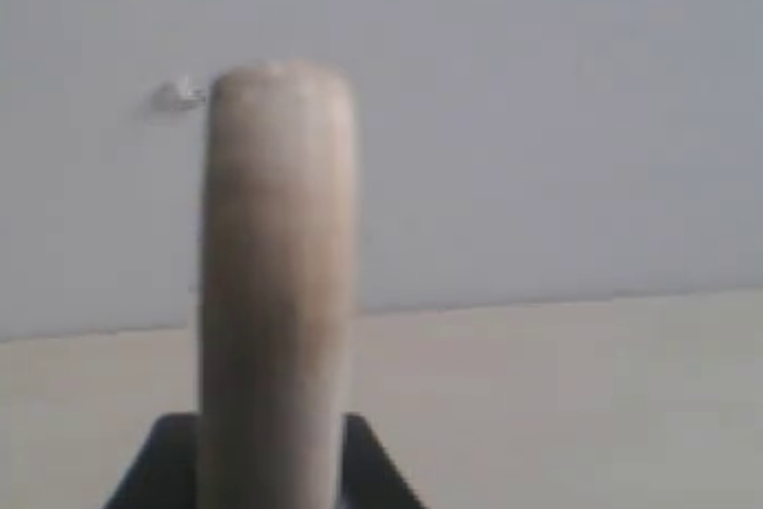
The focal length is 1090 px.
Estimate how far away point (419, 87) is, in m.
0.474
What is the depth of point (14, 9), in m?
0.443
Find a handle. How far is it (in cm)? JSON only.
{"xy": [281, 156], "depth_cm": 7.2}
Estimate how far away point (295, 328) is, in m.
0.074
